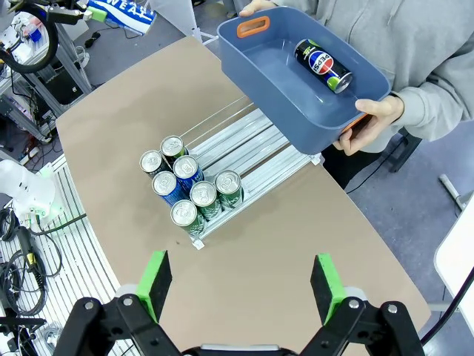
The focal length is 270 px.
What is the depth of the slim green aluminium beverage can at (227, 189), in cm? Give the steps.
Physical size ≈ 4.4 cm
Edges: (219, 192), (241, 185)
Size in pixels = √((241 − 219)² + (192 − 185)²) = 23 px
Depth = focal length × physical size / size in pixels = 270 × 4.4 / 23 = 51.7 cm
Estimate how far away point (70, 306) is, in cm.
69.0
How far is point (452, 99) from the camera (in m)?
0.394
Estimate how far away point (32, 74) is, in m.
1.254
